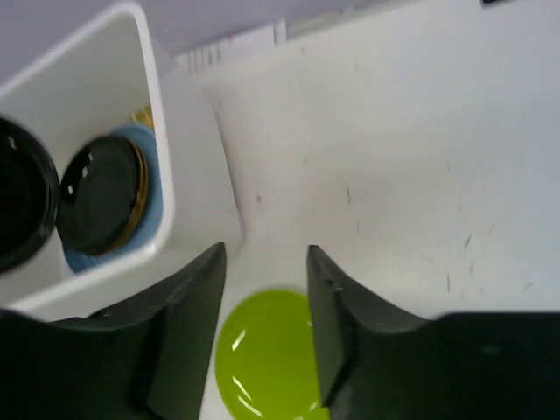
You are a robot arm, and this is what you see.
Estimate how far the lime-green plate @ (265,356) sits to the left or right of the gripper tips. I need it in cm. Return JSON. Positive means right.

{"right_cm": -1.0}

I want to know how far the light blue plate @ (136,133) is from the camera. I need it in cm. Return JSON.

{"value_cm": 41.3}

Camera distance of the lime-green plate @ (265,356) (cm)? Return JSON.

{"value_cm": 37.1}

From the jaws, how far left or right is the light blue plate @ (136,133) (cm)? Return JSON. Count right as positive.

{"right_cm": -16.9}

